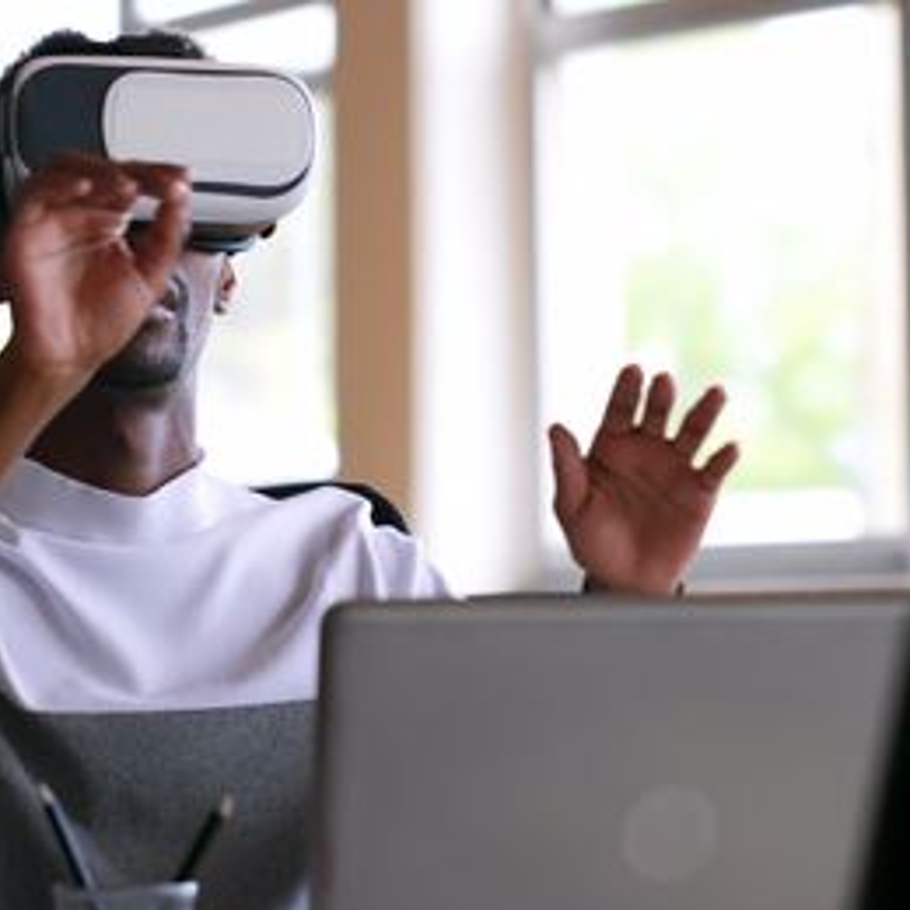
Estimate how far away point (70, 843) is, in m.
2.806
